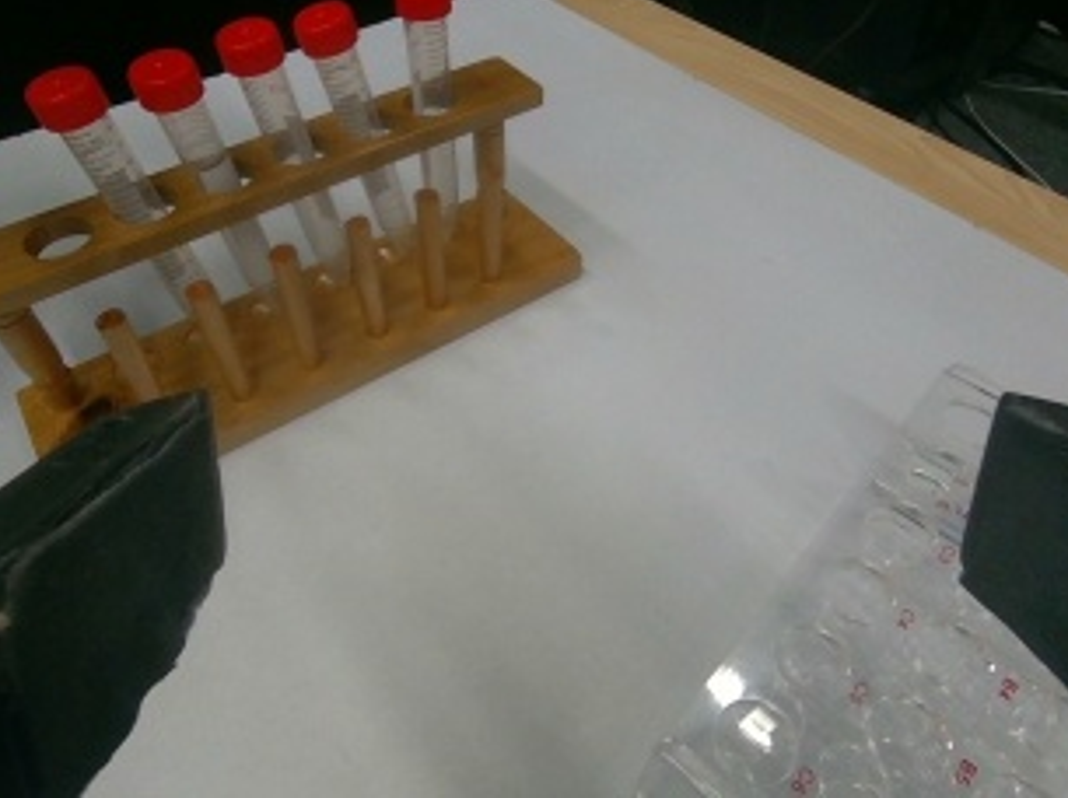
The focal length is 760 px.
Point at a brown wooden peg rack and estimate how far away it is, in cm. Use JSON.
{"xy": [281, 358], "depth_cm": 31.4}
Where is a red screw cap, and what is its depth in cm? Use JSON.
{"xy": [64, 92], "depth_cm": 22.8}
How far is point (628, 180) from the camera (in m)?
0.42
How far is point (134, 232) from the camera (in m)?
0.26
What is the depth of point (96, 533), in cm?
6.0
